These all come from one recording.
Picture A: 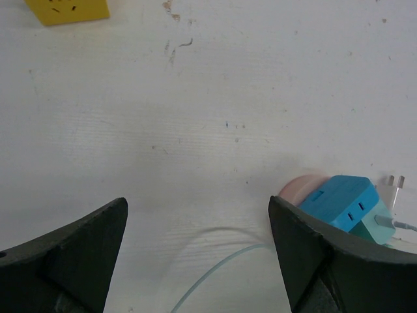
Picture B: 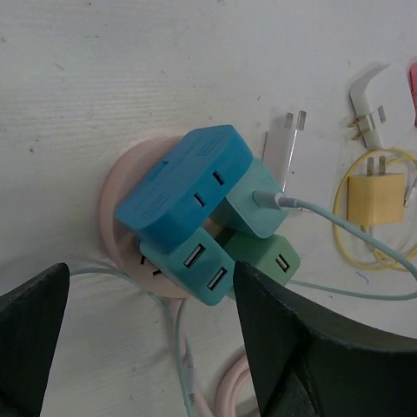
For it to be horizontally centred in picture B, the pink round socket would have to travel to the right.
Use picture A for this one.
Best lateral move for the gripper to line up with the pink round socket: right.
